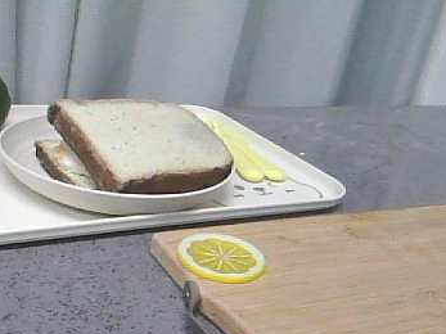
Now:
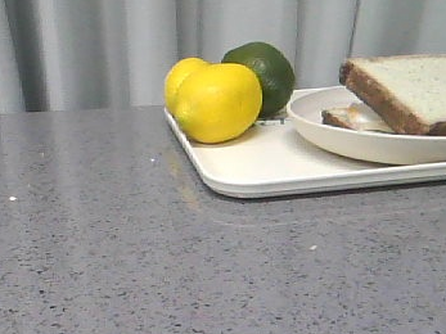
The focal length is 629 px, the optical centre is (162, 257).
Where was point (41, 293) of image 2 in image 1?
out of view
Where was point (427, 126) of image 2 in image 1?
[121, 184]
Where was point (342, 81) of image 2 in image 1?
[50, 121]
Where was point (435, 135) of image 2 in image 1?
[127, 192]
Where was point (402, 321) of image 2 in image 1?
out of view
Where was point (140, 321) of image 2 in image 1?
out of view
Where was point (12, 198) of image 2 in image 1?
out of view
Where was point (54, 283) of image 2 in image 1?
out of view
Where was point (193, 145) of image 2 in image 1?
out of view
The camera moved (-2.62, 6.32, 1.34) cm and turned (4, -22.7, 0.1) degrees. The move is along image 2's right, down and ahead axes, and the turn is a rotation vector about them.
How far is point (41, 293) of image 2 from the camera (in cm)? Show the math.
Match in image 1: out of view, so can't triangulate
Depth by eye ≈ 31.2 cm
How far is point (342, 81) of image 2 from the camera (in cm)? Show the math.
Match in image 1: (50, 121)
Lens distortion: small
Corrected for the turn = (50, 121) rotated by (-4, 22.7, -0.1) degrees = (302, 166)
Parallax in y = 166 - 81 = 85 px
Pixels from centre = 166 - 257 = -91 px
Depth = (focal length × move down - pixels from centre × move ahead) / parallax = (629 × 6.32 - (-91) × 1.34) / 85 = (3975.28 - (-121.94)) / 85 = 4097.22 / 85 = 48.2 cm
